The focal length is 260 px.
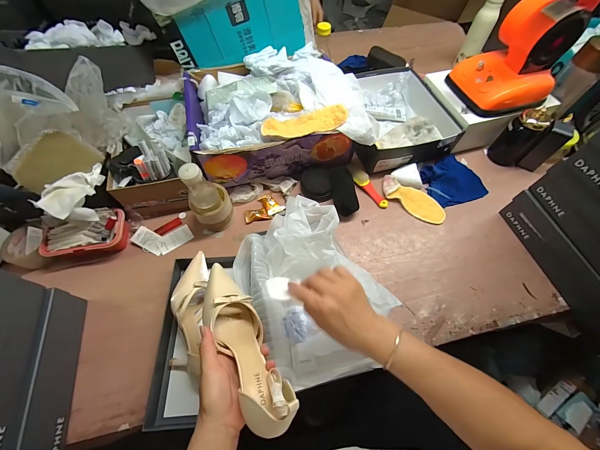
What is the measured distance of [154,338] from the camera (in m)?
0.52

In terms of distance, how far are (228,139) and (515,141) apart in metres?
0.74

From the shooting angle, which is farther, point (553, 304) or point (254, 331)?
point (553, 304)

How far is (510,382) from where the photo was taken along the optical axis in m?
0.77

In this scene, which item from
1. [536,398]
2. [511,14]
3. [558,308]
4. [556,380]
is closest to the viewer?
[558,308]

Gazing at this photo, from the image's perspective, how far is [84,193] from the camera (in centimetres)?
54.7

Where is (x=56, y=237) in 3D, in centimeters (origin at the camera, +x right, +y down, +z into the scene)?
(-54.3, 2.8, 58.9)

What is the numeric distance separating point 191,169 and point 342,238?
0.37 m

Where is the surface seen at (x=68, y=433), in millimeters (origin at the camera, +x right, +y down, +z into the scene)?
(-400, 359, 455)

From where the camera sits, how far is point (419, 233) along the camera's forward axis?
0.65m

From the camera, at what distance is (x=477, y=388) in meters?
0.30

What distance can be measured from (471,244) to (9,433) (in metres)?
0.90

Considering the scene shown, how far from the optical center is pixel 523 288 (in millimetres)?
583

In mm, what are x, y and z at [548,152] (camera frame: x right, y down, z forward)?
(639, -185, 678)

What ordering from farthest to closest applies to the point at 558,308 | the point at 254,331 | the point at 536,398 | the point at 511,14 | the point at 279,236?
1. the point at 536,398
2. the point at 511,14
3. the point at 558,308
4. the point at 279,236
5. the point at 254,331

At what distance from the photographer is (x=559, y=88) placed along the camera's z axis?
725 millimetres

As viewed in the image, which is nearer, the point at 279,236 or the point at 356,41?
the point at 279,236

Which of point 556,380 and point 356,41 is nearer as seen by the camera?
point 556,380

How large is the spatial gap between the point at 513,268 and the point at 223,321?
2.095ft

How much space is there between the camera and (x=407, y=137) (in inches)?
29.73

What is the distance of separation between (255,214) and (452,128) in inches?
22.66

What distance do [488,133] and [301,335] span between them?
0.72 meters

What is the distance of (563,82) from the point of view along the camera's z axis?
0.71m
